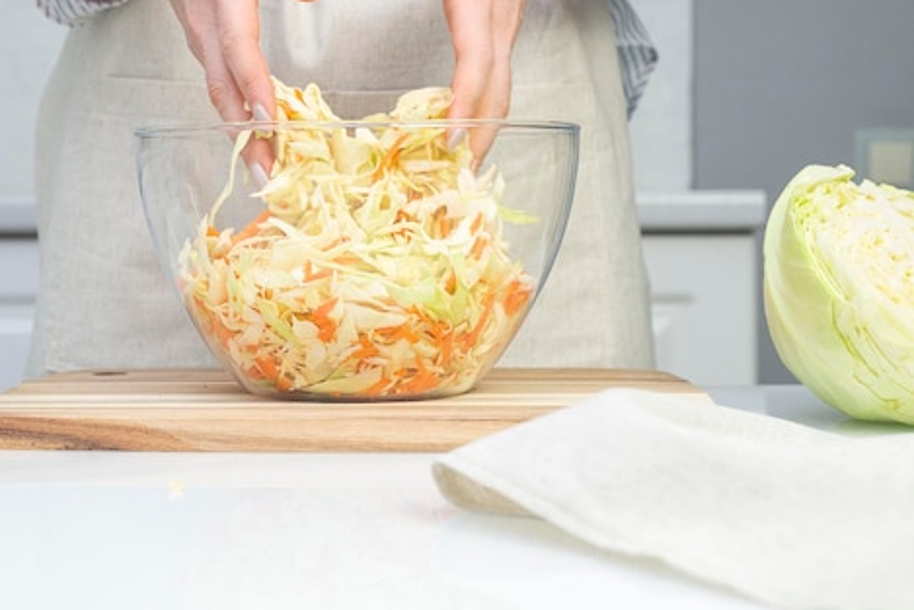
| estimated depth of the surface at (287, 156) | 1.43 m |
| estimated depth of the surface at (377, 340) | 1.41 m |
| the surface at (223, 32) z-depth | 1.48 m |
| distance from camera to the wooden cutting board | 1.37 m |
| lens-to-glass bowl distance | 1.41 m |
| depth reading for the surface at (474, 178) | 1.43 m |
